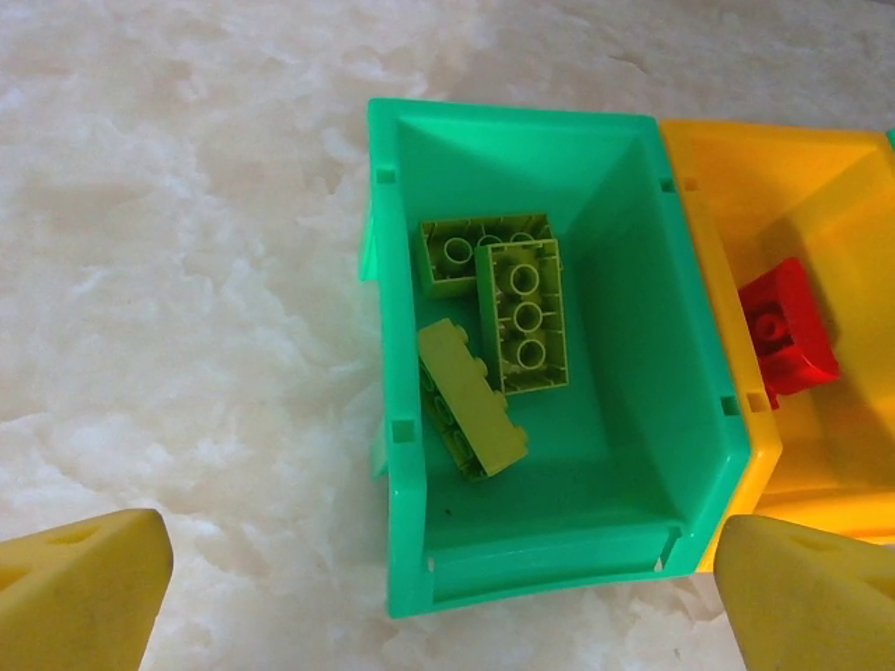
Q: left or right: which way should the orange bin at (772, 195) move to be centred horizontally in the shot?
A) left B) right
A: A
Q: Judging by the camera view, is the yellow-green lego at (467, 411) farther away than 8 centimetres from the gripper's fingertips, straight-line?
A) No B) Yes
A: B
Q: Should the gripper go down or up in the frame to widen its gap from the orange bin at (772, 195)?
A) up B) down
A: B
